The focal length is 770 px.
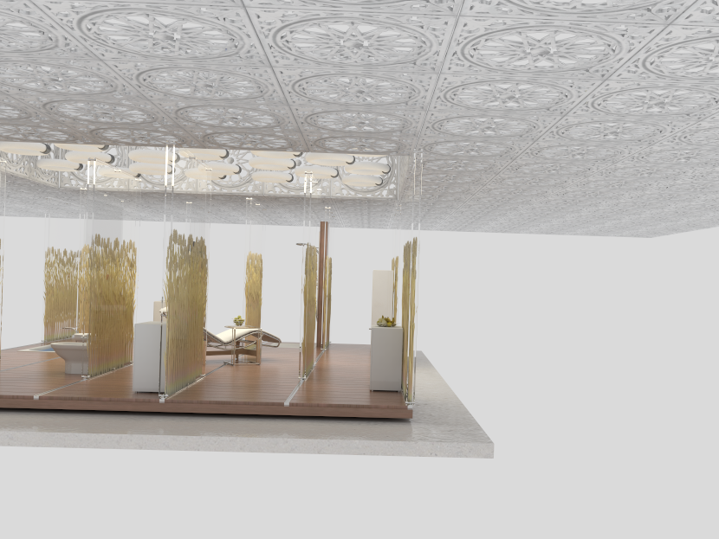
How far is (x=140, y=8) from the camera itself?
459 cm

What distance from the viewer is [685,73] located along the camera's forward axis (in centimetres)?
544

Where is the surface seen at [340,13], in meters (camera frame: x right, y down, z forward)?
(-0.11, -1.50, 4.55)

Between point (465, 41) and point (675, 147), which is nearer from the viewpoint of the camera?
point (465, 41)

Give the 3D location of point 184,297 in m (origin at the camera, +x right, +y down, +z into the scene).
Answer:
(-1.90, 0.30, 8.45)

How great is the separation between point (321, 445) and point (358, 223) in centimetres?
1345

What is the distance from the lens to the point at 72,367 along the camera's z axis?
965cm

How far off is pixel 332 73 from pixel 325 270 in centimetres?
823

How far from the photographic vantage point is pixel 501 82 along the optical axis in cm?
589

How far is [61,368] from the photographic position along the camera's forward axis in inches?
398

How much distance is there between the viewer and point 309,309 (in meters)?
9.84

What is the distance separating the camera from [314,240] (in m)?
10.4

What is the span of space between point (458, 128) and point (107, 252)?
4.74 m

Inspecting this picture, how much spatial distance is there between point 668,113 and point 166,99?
439 cm

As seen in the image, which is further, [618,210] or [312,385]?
[618,210]

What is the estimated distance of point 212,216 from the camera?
19.3 metres

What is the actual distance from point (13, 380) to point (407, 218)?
4861mm

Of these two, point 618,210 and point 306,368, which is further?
point 618,210

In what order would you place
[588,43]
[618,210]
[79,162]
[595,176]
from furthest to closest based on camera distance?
1. [618,210]
2. [79,162]
3. [595,176]
4. [588,43]

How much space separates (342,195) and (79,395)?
24.0ft

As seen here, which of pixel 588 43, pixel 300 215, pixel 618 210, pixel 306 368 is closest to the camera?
pixel 588 43

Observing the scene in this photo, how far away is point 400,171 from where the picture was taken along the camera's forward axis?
13428mm

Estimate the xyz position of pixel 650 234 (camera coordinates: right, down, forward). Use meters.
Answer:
(7.78, -0.93, 20.24)
